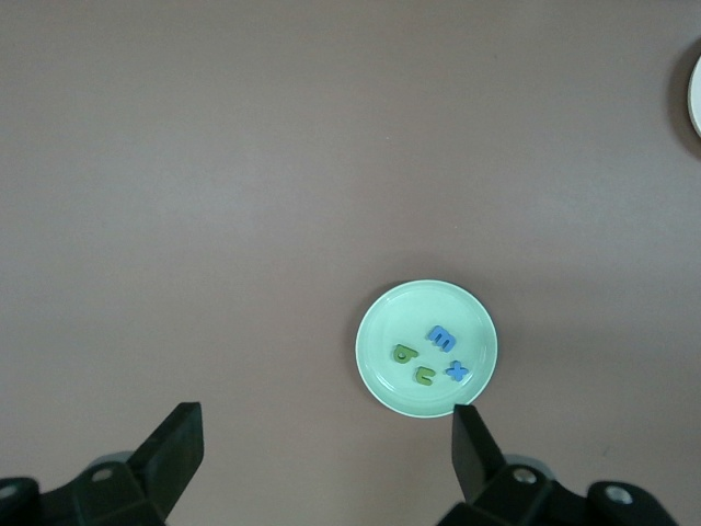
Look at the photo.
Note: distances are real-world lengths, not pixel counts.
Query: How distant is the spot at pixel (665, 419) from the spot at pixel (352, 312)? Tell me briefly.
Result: 0.498 meters
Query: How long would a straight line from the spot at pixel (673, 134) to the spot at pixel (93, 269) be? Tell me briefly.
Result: Approximately 0.859 meters.
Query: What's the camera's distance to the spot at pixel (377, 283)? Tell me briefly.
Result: 0.619 meters, roughly.
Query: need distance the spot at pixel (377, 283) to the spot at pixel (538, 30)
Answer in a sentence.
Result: The distance is about 0.420 meters.
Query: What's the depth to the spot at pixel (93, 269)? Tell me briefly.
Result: About 0.619 meters from the camera.
